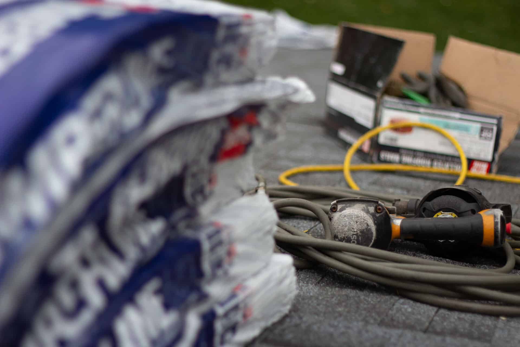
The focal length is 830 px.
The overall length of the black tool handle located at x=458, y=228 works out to 0.15 metres.
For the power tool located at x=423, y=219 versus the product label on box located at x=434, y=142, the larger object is the power tool.
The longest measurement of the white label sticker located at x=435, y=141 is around 0.22 metres.
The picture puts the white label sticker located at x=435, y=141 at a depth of 1.62 metres.
